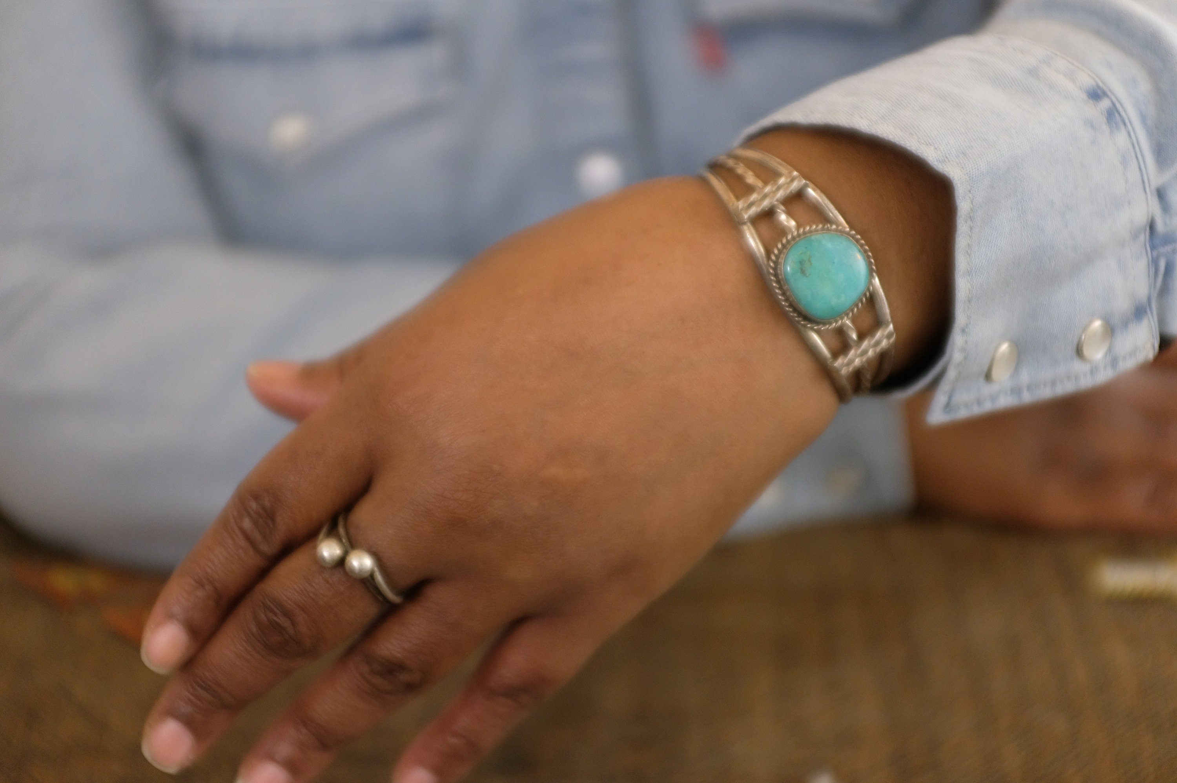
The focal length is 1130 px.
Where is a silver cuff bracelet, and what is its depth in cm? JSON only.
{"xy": [812, 270], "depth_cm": 23.7}
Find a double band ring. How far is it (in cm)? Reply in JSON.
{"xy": [353, 559], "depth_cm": 23.7}
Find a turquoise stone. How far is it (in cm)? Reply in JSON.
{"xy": [825, 273], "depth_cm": 23.7}
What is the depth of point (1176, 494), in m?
0.34
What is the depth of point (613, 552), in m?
0.24
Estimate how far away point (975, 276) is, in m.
0.25
